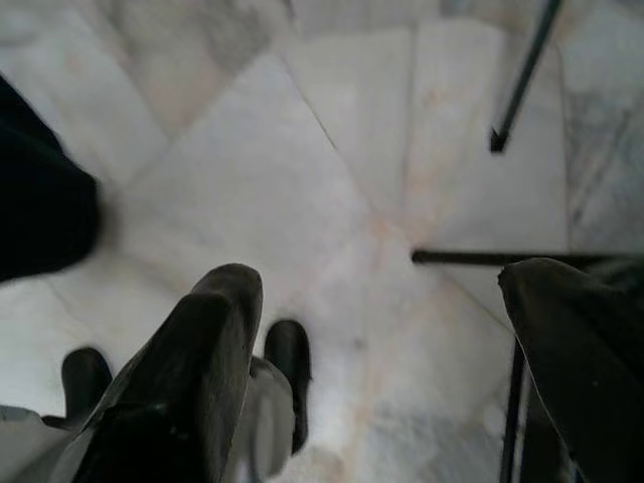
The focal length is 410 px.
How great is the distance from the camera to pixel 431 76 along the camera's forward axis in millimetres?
638

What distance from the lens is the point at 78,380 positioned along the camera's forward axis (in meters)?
0.606

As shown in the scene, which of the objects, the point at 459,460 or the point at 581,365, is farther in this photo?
the point at 459,460

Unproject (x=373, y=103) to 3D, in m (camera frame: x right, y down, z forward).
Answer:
(0.083, -0.209, 0.639)

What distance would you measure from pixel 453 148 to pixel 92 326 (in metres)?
0.633

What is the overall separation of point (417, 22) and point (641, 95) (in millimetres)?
369

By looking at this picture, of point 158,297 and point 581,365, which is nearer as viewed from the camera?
point 581,365

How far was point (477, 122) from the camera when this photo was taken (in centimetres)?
63.7

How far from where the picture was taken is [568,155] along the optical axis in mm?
637

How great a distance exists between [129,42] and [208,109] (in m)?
0.166

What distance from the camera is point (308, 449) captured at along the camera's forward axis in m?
0.625

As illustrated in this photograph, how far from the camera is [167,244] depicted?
64.4 cm

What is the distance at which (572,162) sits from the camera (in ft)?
2.092

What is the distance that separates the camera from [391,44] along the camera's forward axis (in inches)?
25.17

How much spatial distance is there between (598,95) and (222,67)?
0.592 m

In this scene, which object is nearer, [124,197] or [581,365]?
[581,365]

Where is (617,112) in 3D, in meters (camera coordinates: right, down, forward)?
(0.466, -0.194, 0.636)

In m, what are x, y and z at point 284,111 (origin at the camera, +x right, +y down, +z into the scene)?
(-0.058, -0.196, 0.641)

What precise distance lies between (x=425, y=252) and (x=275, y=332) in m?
0.253

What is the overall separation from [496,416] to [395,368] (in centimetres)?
17.1

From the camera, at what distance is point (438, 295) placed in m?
0.635
